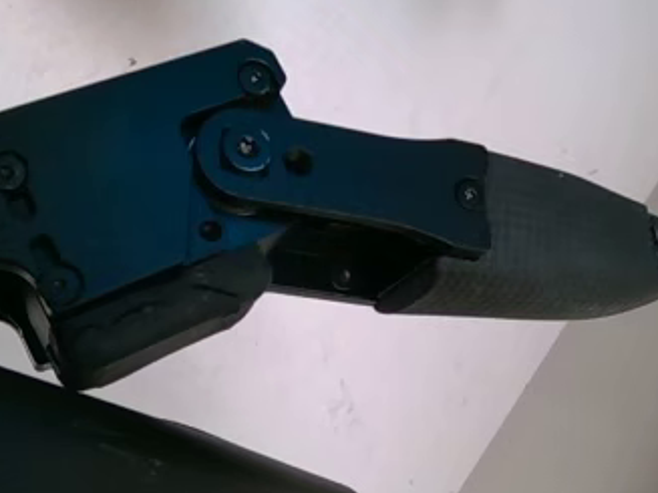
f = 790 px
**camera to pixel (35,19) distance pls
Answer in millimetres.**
272 millimetres

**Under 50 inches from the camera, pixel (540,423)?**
Yes

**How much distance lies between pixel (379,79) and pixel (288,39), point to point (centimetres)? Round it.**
8 centimetres

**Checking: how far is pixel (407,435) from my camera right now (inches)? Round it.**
23 inches

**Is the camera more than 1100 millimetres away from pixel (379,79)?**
No

